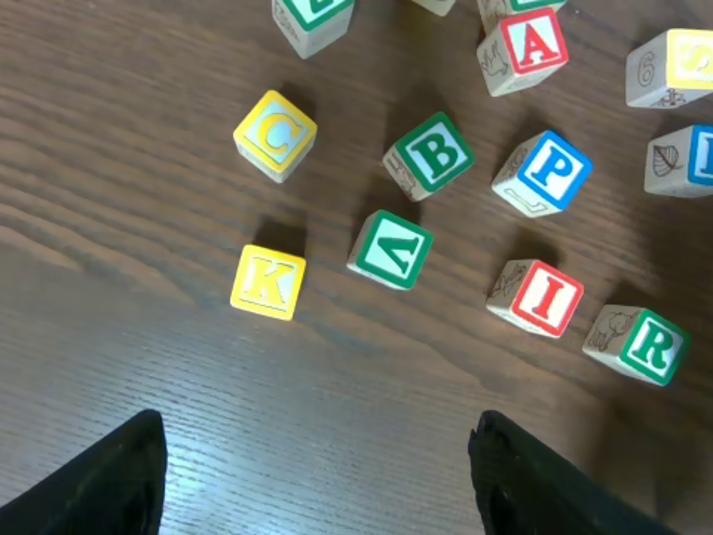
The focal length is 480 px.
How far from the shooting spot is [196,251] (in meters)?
0.247

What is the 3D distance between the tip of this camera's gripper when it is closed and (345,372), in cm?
16.5

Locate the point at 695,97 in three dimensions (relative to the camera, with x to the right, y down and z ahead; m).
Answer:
(0.179, -0.090, 0.269)

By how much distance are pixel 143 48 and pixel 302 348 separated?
0.589 feet

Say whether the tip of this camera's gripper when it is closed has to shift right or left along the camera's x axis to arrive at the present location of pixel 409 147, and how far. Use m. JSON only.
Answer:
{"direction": "right", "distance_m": 0.034}

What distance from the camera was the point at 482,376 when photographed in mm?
270

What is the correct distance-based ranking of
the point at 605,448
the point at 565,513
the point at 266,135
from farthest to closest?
the point at 605,448
the point at 266,135
the point at 565,513

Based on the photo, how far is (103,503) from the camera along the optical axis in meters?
0.066

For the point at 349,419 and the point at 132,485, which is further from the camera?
the point at 349,419

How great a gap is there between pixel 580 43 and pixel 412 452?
0.246m

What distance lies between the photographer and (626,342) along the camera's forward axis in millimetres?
250

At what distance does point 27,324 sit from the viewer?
234mm

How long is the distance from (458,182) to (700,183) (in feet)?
0.389

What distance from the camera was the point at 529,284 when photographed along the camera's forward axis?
243mm

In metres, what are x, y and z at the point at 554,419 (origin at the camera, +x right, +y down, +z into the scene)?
(0.109, 0.084, 0.276)

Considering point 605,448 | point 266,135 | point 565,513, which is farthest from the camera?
point 605,448

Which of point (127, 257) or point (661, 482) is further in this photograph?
point (661, 482)

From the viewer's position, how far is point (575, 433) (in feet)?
0.911

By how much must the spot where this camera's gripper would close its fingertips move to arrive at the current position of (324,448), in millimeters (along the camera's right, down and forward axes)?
(-8, 62, 161)

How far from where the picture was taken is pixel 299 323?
25.5cm

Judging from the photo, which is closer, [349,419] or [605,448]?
[349,419]

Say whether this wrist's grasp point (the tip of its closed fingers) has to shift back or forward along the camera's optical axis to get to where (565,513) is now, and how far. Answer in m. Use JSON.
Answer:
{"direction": "back", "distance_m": 0.031}

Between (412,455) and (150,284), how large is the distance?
167mm

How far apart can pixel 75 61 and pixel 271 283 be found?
158 millimetres

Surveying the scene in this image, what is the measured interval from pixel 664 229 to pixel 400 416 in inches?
7.23

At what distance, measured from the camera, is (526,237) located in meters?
0.275

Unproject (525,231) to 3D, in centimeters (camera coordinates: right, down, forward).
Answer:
(9.2, -2.0, 27.5)
